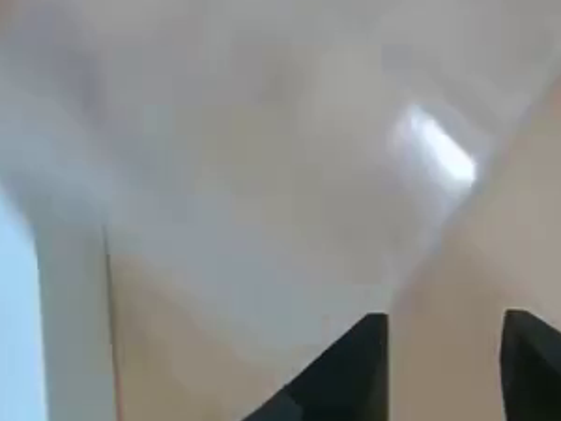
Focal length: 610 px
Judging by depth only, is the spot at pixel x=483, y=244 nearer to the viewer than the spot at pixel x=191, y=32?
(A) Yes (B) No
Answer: (A)
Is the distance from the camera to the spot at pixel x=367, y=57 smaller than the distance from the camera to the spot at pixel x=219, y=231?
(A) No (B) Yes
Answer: (B)
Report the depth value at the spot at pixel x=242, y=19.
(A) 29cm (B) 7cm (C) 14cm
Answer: (A)
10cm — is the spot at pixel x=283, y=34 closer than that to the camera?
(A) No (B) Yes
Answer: (A)
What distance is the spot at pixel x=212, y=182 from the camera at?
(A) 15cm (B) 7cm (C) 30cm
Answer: (C)
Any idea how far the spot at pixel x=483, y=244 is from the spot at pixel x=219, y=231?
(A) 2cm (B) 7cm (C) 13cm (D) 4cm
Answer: (C)
